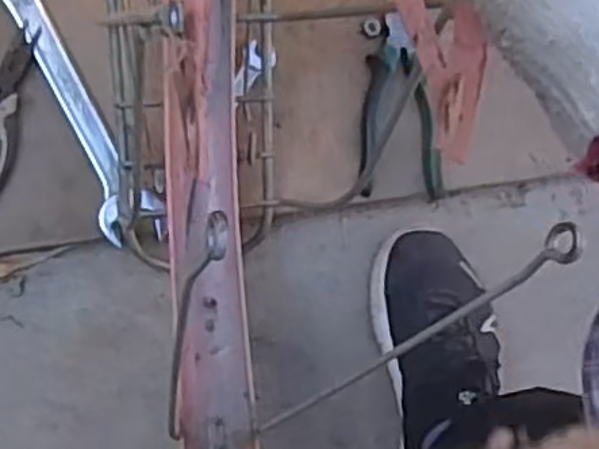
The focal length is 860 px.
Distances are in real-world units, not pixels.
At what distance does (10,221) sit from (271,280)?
23.0cm

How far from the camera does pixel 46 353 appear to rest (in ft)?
2.290

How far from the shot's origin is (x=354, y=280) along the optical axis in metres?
0.783

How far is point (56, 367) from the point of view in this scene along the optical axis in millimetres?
700

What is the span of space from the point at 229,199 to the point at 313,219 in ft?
0.439

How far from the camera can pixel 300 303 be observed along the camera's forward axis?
2.521 ft

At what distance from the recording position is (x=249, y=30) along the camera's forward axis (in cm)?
69.1

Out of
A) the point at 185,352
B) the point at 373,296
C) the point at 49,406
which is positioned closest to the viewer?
the point at 185,352

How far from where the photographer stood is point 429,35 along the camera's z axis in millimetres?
444

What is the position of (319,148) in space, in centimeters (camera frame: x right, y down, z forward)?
(1.3, -6.5, 76.9)

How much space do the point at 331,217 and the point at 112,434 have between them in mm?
272

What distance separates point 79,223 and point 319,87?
0.241 meters

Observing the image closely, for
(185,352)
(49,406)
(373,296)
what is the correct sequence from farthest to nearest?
(373,296), (49,406), (185,352)

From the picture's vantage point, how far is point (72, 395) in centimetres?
70.3

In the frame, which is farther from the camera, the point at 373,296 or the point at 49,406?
the point at 373,296

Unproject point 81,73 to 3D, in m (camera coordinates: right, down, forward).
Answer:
(-0.185, -0.126, 0.712)

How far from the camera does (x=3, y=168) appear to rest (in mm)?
675

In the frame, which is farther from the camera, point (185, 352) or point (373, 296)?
point (373, 296)

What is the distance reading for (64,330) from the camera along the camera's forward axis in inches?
27.74

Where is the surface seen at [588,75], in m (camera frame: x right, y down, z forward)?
(0.092, -0.048, 0.302)

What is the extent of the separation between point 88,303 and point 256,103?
0.218 metres

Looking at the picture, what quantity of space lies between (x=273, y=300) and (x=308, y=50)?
0.724 feet
